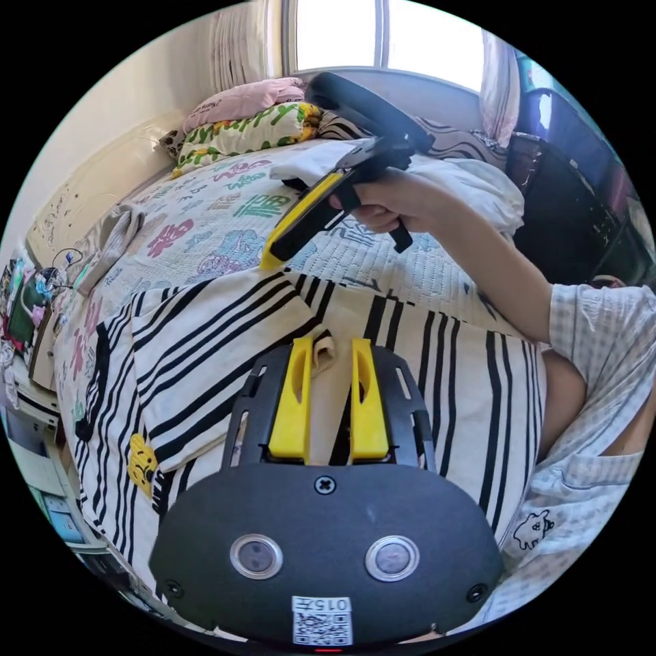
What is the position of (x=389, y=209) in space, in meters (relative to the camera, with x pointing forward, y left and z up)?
(0.162, -0.057, 0.123)

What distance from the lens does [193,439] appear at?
13.7 cm

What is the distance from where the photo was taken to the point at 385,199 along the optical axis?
0.150 metres

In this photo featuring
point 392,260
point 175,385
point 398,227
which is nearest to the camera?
point 175,385

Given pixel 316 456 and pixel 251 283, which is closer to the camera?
pixel 316 456

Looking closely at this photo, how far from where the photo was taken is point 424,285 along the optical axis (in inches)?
8.87

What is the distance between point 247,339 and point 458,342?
0.748 ft

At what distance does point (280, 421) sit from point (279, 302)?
0.151 meters

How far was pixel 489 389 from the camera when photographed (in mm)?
159

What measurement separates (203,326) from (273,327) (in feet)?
0.288

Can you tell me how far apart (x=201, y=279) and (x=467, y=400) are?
36.4cm

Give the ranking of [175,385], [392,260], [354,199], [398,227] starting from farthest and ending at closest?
[392,260], [398,227], [175,385], [354,199]

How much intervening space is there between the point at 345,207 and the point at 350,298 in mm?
97

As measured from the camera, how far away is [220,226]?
0.297m

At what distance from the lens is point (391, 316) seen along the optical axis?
0.202 meters

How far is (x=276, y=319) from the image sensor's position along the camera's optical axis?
192 millimetres

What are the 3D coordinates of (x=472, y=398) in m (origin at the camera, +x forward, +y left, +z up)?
(0.158, -0.143, -0.066)

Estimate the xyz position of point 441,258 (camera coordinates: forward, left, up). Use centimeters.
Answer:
(25.3, -16.9, 11.4)

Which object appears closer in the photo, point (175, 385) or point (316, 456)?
point (316, 456)

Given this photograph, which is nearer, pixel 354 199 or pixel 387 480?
pixel 387 480

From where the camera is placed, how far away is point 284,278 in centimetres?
21.0

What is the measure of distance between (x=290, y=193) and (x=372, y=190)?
291mm

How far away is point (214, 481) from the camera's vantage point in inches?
1.64
